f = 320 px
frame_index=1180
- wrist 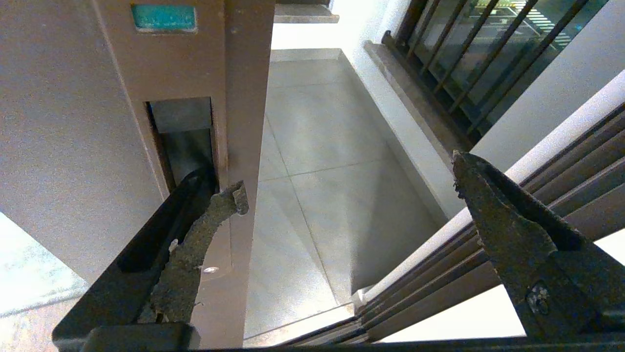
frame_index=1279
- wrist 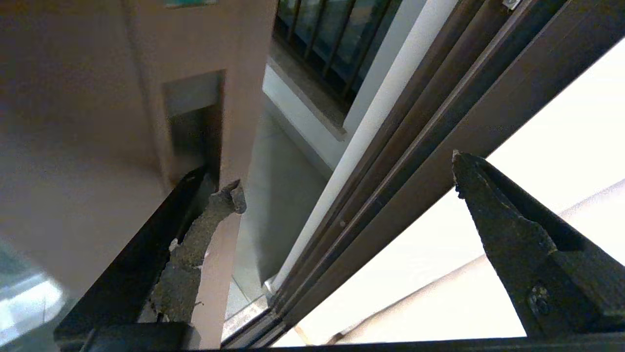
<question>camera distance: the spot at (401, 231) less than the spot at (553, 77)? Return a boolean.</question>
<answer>False</answer>
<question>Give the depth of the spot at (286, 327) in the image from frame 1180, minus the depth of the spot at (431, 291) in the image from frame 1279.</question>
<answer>51.4 centimetres.</answer>
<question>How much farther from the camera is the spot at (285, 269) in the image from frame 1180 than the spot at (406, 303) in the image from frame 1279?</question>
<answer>53.2 centimetres.</answer>
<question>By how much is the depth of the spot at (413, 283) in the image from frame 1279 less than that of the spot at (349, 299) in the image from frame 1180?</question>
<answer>60.1 centimetres.</answer>
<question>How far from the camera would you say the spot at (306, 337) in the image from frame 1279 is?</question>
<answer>Approx. 105.3 centimetres.</answer>
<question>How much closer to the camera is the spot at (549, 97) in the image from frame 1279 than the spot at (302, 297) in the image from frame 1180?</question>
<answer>88.8 centimetres.</answer>
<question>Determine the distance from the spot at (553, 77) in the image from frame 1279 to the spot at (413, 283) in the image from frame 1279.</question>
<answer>Approx. 42.1 centimetres.</answer>
